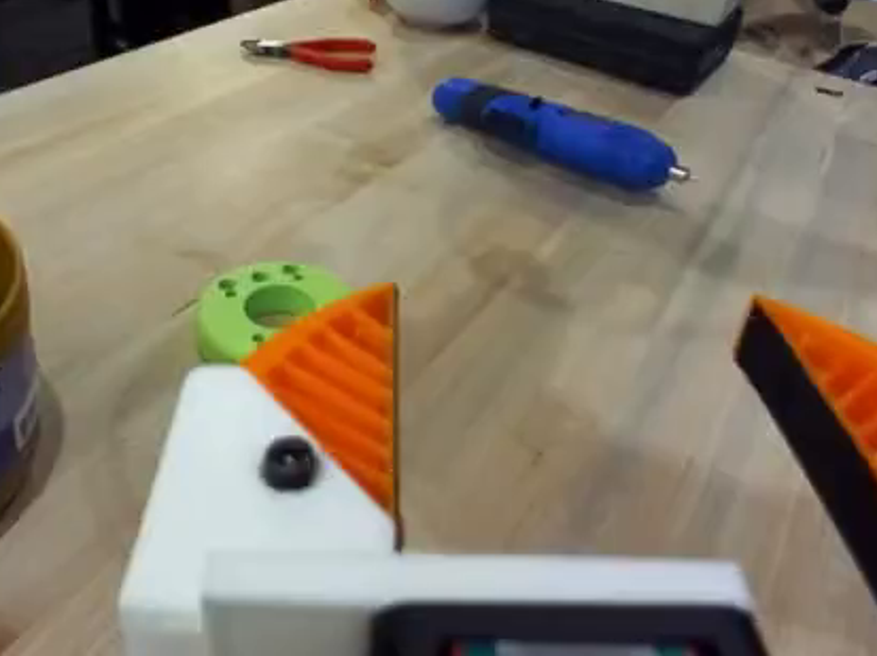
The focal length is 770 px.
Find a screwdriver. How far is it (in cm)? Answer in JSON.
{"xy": [602, 147], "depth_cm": 57.8}
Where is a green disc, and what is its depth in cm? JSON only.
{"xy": [258, 296], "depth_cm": 42.6}
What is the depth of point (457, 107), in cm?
64.5
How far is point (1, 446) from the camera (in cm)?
29.3
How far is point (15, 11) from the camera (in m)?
3.38
